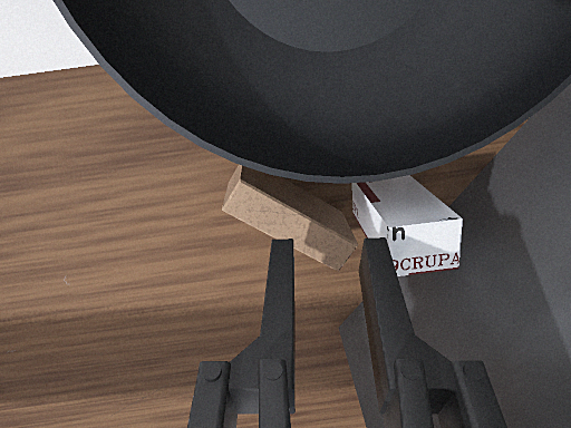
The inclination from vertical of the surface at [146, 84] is 13 deg.
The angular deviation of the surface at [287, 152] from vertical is 20 deg.
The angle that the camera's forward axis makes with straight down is 22 deg.
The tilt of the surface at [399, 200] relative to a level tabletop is 90 deg.
